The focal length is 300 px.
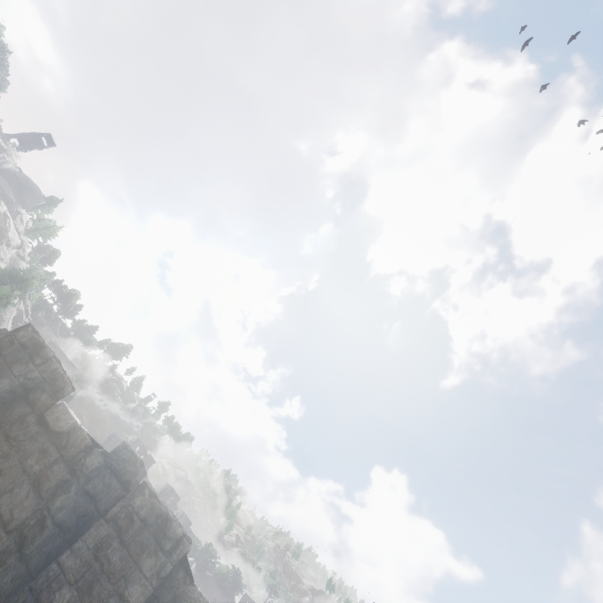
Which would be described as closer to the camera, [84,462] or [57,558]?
[57,558]

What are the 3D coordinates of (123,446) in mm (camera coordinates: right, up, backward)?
(-3348, -2726, -5684)

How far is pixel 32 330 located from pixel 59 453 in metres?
2.68

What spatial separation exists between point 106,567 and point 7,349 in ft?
14.7

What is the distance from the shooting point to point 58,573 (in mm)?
4180

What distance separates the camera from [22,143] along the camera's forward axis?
71.0 m

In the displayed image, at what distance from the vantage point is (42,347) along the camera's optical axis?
20.2 feet

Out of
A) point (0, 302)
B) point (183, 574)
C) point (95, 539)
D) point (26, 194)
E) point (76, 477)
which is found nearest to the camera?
point (95, 539)

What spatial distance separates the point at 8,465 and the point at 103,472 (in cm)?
148

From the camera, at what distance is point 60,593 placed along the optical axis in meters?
4.07

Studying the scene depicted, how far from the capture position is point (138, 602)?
4.20 metres

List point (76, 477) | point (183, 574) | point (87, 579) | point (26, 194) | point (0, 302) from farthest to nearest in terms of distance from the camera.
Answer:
point (26, 194), point (0, 302), point (76, 477), point (183, 574), point (87, 579)

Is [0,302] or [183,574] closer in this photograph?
[183,574]

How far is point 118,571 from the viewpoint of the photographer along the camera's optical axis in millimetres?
4348

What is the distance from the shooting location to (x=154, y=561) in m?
4.52

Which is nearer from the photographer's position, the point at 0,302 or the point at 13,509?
the point at 13,509

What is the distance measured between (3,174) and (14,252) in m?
17.9

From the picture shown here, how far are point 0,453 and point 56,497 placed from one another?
1280mm

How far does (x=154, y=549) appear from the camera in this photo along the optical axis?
4.60 m

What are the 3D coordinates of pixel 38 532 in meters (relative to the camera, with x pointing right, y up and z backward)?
(-4.07, -3.58, -4.66)

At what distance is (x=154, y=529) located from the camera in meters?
4.76

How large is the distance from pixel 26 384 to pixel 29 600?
340 centimetres

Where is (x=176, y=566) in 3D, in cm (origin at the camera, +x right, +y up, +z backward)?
(-200, -425, -483)
